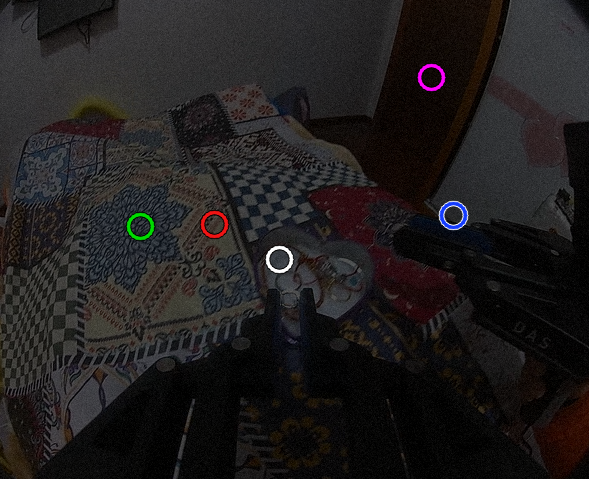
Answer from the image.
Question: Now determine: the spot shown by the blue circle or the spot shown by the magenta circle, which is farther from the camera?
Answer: The spot shown by the magenta circle

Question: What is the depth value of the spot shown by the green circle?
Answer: 21.5 cm

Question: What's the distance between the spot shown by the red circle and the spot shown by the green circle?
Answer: 8.1 cm

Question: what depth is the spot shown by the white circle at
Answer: 20.5 cm

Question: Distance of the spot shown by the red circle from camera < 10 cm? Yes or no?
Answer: No

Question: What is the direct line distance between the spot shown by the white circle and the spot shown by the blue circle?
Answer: 119.3 cm

